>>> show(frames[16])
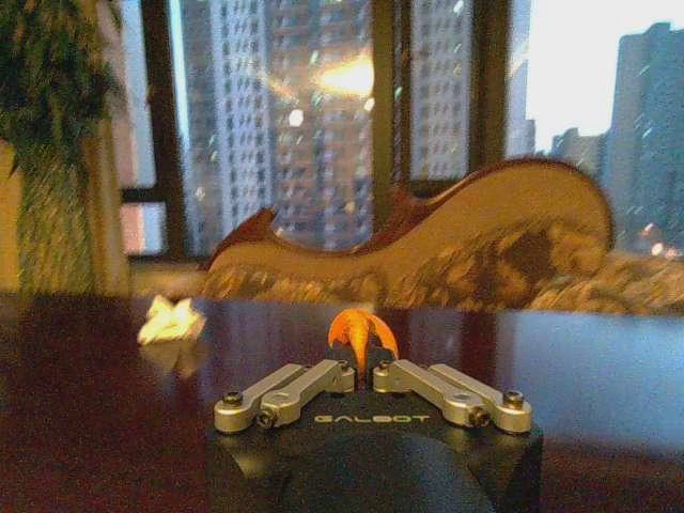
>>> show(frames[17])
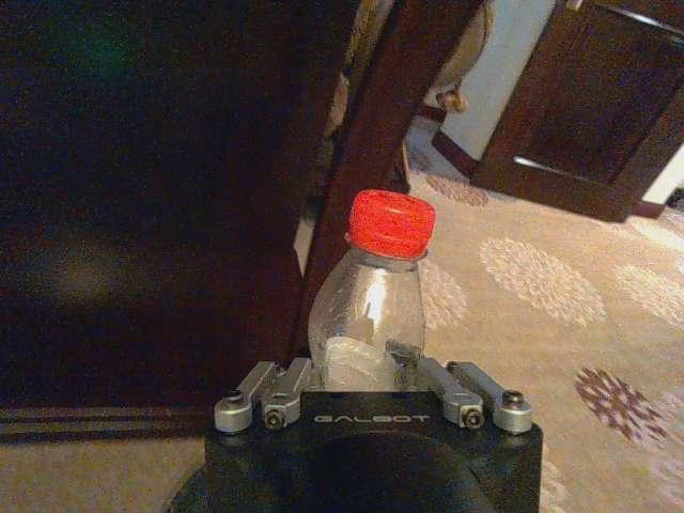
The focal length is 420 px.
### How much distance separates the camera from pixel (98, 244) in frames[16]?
approximately 2.45 m

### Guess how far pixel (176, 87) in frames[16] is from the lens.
approximately 2.53 m

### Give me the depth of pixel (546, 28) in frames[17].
approximately 1.52 m

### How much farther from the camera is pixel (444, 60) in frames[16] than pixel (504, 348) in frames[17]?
1.24 m

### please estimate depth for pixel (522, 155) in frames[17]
approximately 1.76 m

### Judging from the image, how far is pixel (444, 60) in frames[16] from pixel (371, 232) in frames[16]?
approximately 0.99 m

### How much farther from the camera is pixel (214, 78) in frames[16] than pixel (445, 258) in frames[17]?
1.26 m

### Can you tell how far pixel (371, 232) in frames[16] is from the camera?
approximately 2.45 m

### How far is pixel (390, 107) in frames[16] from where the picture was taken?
approximately 2.32 m

